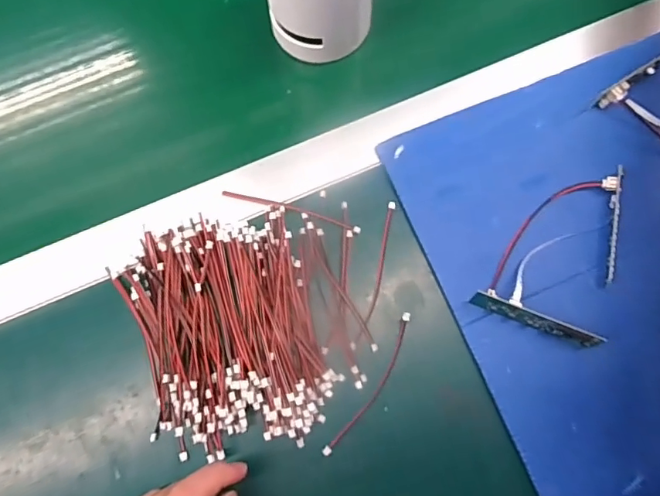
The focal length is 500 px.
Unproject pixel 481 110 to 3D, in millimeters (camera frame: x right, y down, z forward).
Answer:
(116, -105, 385)

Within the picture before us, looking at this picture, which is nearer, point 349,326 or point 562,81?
point 349,326

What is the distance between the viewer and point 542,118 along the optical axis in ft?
1.246

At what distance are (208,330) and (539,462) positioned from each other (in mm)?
228

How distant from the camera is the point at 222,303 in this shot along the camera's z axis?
325 millimetres

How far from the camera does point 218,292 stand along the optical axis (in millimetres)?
326

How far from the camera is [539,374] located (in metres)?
0.333

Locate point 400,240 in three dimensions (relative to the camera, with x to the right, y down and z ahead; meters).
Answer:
(0.051, -0.006, 0.362)

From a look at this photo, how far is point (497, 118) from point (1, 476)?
1.396 feet

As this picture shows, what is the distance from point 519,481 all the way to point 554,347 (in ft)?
0.290

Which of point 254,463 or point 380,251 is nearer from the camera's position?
point 254,463

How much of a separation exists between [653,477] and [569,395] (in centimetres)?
6.7

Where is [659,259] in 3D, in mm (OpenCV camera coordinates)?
(222, 8, 341)

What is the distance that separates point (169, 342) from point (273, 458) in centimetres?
10.1

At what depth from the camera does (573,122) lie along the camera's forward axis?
374mm

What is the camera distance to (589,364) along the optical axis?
33.5 cm

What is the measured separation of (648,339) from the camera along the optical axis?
0.335 m

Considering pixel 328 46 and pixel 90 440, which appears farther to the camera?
pixel 328 46

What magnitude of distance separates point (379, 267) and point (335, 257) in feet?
0.105

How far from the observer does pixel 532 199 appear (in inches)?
14.20

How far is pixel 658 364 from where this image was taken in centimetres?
33.3
